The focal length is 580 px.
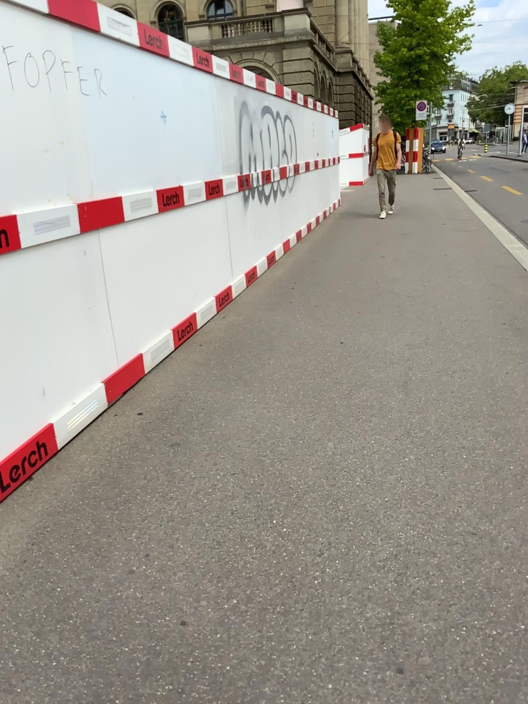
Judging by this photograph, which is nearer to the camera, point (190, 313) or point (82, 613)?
point (82, 613)

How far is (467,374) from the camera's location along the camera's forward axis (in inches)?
142

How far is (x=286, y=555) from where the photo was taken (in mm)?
2053

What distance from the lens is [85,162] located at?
304 cm

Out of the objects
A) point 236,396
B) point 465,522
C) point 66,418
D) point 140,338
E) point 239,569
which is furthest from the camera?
point 140,338

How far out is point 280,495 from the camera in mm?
2408

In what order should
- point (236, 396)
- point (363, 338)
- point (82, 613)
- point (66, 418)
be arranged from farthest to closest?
point (363, 338) → point (236, 396) → point (66, 418) → point (82, 613)

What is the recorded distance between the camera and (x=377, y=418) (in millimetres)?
3066

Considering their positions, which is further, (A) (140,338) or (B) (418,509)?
(A) (140,338)

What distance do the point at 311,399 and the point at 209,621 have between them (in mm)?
1698

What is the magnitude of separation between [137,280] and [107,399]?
81cm

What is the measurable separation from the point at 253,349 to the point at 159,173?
1367 mm

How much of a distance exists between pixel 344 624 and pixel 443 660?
11.4 inches

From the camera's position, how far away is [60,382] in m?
2.88

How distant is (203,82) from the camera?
4707 mm

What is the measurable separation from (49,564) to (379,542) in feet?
3.85

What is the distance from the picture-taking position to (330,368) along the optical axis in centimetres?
375

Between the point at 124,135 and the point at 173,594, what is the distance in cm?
265

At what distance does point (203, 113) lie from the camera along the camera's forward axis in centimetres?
474

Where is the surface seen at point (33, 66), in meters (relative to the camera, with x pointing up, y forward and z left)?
(1.27, 2.61, 1.04)

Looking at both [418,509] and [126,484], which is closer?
[418,509]

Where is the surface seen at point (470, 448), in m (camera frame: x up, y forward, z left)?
(-0.46, 2.74, -0.96)

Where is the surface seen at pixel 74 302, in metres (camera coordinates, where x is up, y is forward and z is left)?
(0.24, 2.98, 0.97)
